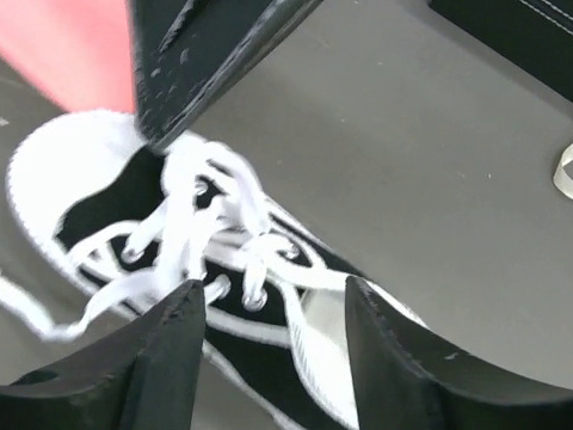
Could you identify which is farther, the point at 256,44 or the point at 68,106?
the point at 68,106

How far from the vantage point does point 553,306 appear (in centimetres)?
30.6

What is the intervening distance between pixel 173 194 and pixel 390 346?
0.467ft

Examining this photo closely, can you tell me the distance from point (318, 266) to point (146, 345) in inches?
4.30

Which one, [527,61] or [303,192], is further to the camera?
[527,61]

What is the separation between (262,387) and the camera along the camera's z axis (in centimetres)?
18.6

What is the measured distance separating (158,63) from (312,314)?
0.431ft

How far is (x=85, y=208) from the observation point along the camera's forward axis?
21.0cm

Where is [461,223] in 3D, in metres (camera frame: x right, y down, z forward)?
(0.114, 0.006, 0.308)

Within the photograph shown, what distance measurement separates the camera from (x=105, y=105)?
258 mm

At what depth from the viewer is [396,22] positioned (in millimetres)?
351

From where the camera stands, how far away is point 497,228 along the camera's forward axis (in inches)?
12.38

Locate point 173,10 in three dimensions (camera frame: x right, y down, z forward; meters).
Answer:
(-0.038, -0.069, 0.157)

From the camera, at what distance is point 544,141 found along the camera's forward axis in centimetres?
35.0

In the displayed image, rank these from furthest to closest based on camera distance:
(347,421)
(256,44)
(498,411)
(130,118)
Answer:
(130,118), (347,421), (256,44), (498,411)

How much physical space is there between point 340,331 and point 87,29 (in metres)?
0.22

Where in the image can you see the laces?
(191, 223)

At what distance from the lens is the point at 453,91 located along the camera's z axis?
34.3cm
